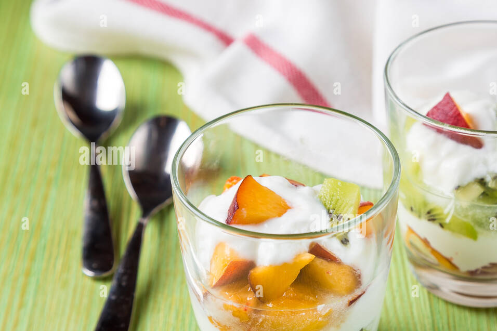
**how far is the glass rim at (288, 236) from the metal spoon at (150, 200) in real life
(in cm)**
15.7

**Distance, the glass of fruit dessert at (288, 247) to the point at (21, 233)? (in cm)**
17.3

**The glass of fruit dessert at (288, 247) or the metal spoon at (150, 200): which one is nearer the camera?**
glass of fruit dessert

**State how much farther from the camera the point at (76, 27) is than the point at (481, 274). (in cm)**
13.9

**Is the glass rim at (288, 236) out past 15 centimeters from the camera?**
Yes.

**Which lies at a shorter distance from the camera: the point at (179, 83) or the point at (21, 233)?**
point at (21, 233)

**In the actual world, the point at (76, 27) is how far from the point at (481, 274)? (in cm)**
26.8

